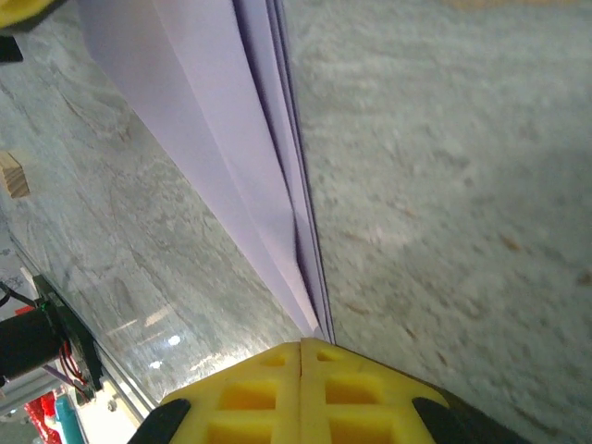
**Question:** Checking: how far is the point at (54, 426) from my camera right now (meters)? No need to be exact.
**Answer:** Roughly 0.74 meters.

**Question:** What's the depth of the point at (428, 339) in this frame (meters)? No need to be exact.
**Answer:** The camera is 0.07 meters from the point at (428, 339).

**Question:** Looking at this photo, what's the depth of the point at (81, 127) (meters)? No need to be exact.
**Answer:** The depth is 0.17 meters.

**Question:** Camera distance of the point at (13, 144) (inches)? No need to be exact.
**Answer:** Maybe 13 inches.

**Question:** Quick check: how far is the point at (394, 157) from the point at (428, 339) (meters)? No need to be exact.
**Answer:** I get 0.03 meters.

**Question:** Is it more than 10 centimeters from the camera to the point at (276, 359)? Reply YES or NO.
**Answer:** NO

